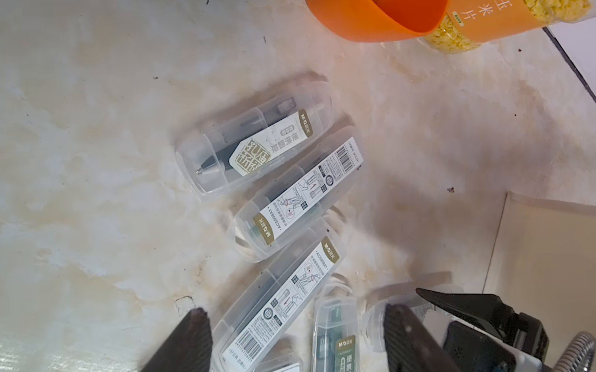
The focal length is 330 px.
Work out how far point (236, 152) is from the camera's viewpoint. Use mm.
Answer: I'd say 234 millimetres.
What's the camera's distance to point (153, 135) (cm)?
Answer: About 22.2 centimetres from the camera.
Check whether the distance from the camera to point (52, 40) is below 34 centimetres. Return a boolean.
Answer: true
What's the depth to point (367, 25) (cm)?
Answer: The depth is 23.8 centimetres.
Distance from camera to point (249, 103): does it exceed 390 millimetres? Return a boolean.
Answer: false
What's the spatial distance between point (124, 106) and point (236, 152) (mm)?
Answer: I'd say 77 millimetres.
